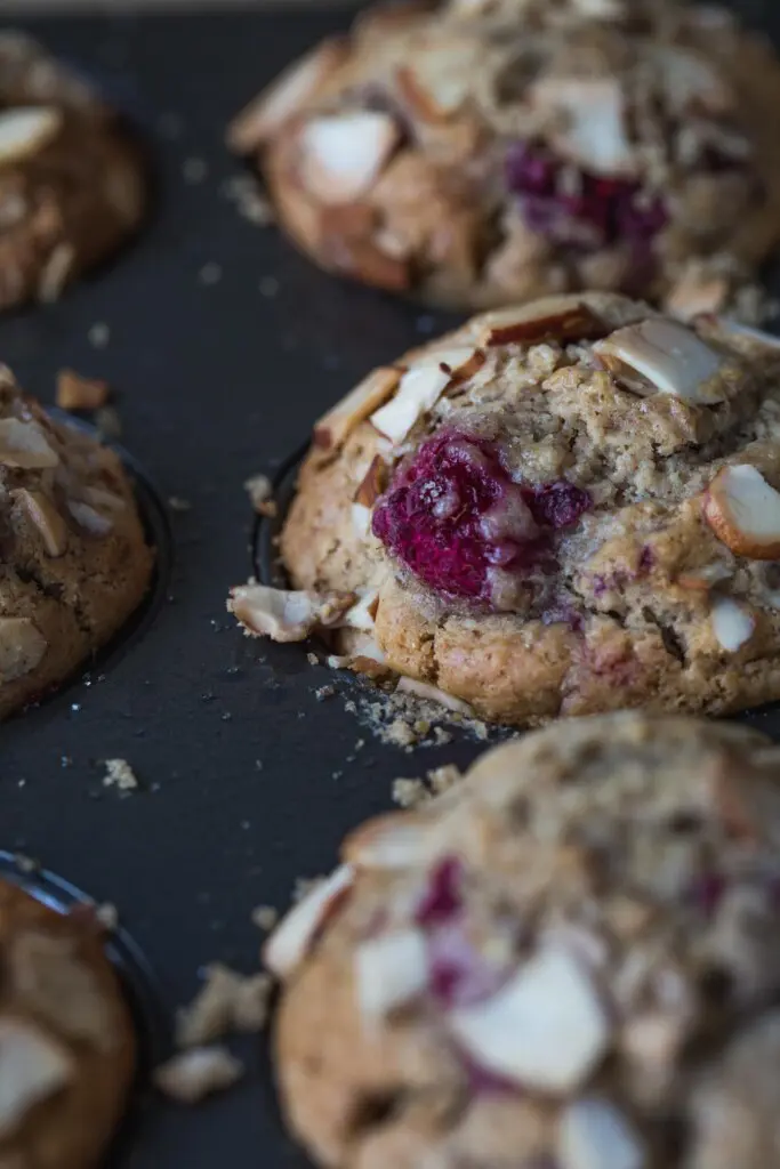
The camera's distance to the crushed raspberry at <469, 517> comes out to 26cm.
